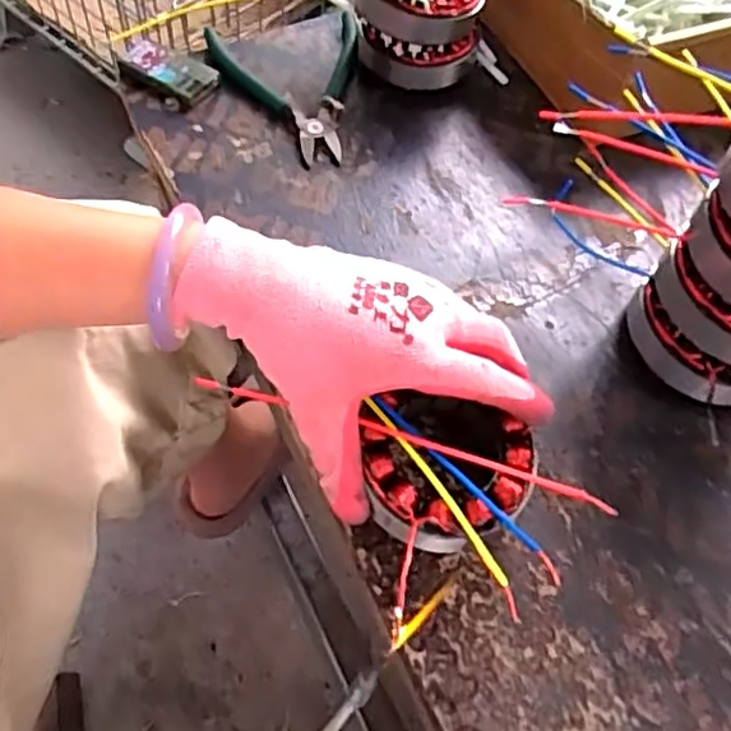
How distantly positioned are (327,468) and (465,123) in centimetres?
28.5

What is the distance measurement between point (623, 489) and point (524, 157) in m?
0.229

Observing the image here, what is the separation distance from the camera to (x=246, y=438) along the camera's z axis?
73.9 centimetres

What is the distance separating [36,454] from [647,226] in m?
0.386

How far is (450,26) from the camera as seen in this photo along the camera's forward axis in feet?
1.515

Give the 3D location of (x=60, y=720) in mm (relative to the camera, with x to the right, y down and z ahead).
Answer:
(-309, 351, 798)

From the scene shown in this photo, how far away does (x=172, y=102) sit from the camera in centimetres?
49.5

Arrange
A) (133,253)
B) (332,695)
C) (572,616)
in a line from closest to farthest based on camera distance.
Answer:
(133,253), (572,616), (332,695)

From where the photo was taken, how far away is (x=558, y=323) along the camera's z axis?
0.446 metres

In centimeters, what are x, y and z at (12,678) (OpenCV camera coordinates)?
(-20.4, 17.6, 45.0)

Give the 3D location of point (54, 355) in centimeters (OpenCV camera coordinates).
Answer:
(-15.5, -0.6, 36.7)

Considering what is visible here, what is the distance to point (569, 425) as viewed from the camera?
41.8cm

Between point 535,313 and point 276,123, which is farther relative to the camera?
point 276,123

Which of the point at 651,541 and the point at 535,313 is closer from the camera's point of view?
the point at 651,541

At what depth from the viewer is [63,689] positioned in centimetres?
81.6

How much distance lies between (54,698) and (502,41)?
76.4 cm

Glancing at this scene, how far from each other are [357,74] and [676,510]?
0.357 meters

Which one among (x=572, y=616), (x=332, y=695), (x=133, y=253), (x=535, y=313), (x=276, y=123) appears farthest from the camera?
(x=332, y=695)

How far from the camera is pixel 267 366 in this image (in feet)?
1.110

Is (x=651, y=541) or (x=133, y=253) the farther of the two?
(x=651, y=541)

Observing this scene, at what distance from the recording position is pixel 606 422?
42.1cm

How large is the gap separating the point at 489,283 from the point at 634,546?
6.37 inches

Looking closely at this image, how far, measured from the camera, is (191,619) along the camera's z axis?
0.890m
